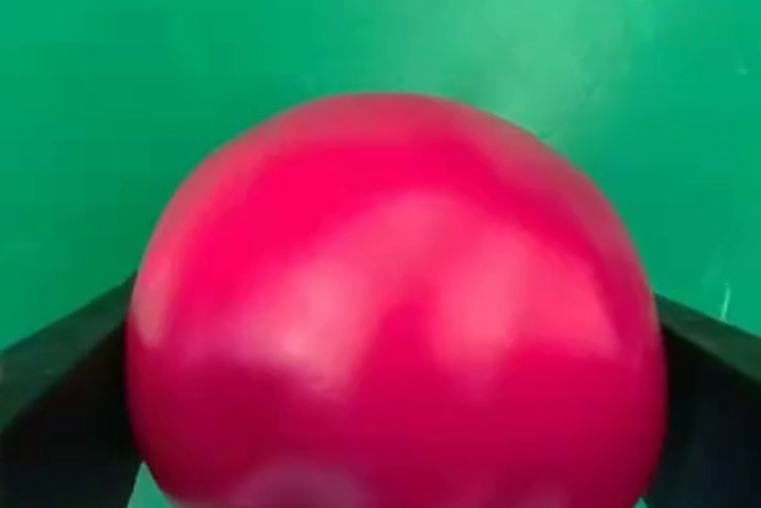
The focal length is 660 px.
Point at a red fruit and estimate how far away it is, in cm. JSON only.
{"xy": [399, 385], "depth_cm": 6.4}
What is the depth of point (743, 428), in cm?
6.9
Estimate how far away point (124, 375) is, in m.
0.08
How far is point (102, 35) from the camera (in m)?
0.12
